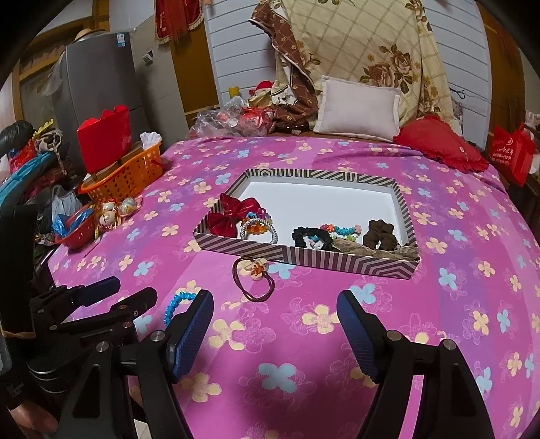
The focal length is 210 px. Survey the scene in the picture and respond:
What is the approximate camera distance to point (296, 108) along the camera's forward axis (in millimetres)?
846

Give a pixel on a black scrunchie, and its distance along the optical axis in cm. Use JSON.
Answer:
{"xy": [304, 232], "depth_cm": 31.5}

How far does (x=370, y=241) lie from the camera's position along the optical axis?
0.264m

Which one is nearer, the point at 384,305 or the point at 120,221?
the point at 384,305

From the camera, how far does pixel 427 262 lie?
0.250 meters

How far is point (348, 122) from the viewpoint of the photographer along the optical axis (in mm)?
789

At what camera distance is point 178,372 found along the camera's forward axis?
62 mm

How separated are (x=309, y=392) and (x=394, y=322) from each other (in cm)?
12.4

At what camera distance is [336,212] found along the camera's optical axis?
357 mm

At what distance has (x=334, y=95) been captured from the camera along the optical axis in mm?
822

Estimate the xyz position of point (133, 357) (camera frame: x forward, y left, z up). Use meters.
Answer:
(0.063, 0.058, -0.049)

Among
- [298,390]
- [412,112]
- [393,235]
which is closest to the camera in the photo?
[298,390]

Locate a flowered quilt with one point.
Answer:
(354, 43)

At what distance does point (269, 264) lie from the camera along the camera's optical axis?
0.291 meters

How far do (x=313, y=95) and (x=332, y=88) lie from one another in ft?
0.359

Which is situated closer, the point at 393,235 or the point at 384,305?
the point at 384,305

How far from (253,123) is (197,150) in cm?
32.4

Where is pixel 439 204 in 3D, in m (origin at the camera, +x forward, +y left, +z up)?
(0.344, -0.369, 0.078)

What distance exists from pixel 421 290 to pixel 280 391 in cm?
21.5

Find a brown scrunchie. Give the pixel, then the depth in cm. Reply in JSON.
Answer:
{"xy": [379, 233], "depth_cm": 28.2}
